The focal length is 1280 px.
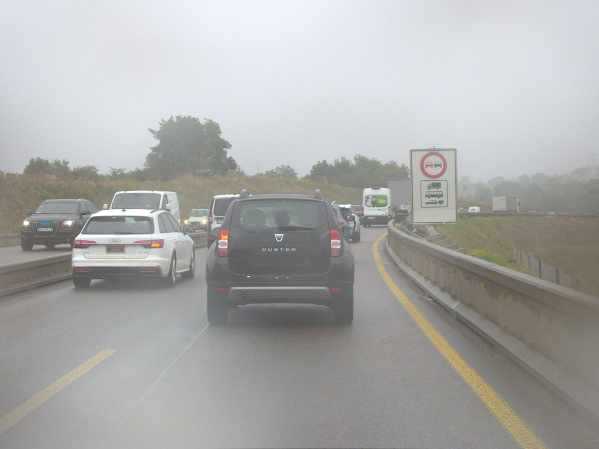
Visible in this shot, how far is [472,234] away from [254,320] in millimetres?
20023

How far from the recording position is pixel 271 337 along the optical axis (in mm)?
15035

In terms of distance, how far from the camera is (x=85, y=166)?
2191cm

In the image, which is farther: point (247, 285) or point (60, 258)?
point (60, 258)

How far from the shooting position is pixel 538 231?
1334 inches

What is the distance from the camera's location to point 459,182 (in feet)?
112

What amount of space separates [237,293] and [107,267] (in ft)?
24.2

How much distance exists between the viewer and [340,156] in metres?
34.5

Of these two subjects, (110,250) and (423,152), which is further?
(423,152)

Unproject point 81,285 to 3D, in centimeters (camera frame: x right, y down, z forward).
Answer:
(-373, 104, 2203)

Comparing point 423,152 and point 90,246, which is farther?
point 423,152

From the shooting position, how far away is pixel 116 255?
2199 centimetres

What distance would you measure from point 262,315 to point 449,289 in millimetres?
4273

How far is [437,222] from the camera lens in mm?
34310

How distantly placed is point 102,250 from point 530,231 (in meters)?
15.2

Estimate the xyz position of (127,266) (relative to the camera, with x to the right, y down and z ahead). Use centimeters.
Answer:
(-293, 72, 2191)

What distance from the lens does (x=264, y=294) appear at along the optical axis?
14922mm

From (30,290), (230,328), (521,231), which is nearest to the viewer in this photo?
(230,328)

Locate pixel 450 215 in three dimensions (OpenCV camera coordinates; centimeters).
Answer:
(405, -24, 3425)

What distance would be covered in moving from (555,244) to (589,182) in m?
1.86

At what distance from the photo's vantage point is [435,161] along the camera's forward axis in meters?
34.3

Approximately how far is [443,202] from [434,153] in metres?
1.33

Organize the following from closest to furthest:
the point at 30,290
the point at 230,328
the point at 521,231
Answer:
the point at 230,328 < the point at 30,290 < the point at 521,231
